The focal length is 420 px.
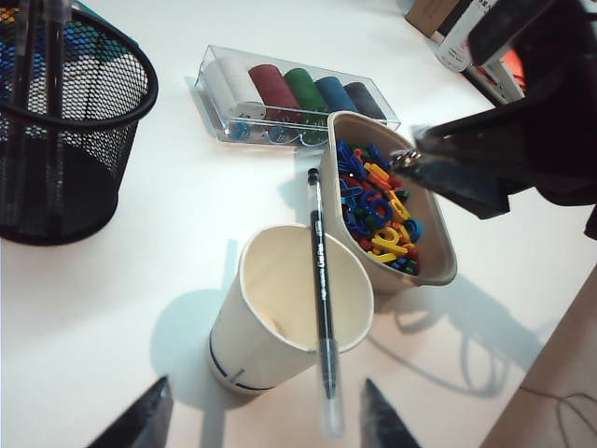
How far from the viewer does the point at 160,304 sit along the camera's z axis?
255 mm

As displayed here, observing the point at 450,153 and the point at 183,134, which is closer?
the point at 450,153

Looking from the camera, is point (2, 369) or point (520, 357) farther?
point (520, 357)

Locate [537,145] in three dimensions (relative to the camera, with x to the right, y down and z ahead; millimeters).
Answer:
(114, -39, 210)

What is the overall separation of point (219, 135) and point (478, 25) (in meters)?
0.215

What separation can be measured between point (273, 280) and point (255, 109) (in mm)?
170

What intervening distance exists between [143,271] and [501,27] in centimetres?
26.3

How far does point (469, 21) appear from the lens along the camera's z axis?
0.748m

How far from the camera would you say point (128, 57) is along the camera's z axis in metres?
0.232

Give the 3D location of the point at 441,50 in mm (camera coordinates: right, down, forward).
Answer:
(254, -328, 802)

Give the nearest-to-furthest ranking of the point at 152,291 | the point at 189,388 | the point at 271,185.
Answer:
the point at 189,388
the point at 152,291
the point at 271,185

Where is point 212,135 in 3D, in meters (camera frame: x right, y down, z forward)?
(-0.082, -0.078, 0.369)

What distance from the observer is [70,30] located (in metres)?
0.226

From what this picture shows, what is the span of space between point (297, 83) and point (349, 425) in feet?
1.016

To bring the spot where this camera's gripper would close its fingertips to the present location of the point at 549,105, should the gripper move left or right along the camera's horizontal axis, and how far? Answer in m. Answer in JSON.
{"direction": "right", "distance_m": 0.129}

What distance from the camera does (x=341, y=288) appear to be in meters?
0.239

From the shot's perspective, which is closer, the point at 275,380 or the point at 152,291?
the point at 275,380

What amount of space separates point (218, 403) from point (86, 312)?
8.8 centimetres

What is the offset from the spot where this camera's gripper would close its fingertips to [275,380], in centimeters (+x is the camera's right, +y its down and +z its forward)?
(-0.7, 4.5, 13.1)

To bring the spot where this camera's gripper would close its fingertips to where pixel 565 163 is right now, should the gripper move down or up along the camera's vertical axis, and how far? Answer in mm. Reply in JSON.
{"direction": "up", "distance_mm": 67}

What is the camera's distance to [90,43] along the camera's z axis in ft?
0.761

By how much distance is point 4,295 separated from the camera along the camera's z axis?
0.218m

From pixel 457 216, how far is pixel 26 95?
1.377ft

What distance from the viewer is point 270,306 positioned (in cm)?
27.2

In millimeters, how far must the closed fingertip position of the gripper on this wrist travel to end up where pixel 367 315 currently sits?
124

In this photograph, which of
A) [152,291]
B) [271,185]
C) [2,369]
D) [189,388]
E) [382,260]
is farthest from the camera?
[271,185]

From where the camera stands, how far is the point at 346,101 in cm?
44.0
